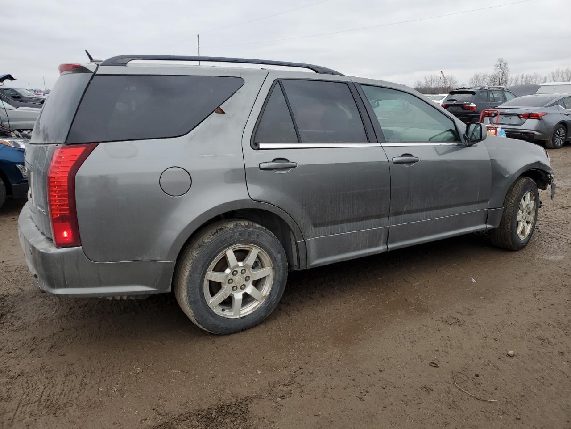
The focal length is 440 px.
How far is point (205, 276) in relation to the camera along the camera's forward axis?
2.80 m

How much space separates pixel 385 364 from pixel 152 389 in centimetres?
135

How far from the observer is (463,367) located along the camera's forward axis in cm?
263

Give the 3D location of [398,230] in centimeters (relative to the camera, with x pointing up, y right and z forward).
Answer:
(-13, 92, 361)

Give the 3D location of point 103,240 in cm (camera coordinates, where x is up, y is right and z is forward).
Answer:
(-15, -103, 252)

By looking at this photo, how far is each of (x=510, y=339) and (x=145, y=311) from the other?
8.51 feet

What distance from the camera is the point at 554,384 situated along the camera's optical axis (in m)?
2.47

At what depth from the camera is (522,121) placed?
37.9ft

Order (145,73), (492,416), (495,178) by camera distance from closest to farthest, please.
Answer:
(492,416)
(145,73)
(495,178)

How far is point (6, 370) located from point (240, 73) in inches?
91.8

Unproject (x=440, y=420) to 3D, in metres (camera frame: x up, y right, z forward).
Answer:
(-1.02, 0.77, 2.21)

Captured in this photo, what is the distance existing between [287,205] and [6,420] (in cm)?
194

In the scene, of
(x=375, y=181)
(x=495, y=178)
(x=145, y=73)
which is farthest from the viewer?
(x=495, y=178)

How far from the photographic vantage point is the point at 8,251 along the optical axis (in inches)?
189

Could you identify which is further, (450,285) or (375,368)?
(450,285)

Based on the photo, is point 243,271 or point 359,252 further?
point 359,252

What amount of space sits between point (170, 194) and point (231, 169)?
0.42 meters

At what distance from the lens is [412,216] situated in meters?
3.66

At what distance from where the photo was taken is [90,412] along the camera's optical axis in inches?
89.7

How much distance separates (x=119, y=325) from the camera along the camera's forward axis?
3168 millimetres

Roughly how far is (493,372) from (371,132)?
1866 millimetres

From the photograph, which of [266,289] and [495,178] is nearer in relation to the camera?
[266,289]

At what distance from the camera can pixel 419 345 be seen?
2.86 m
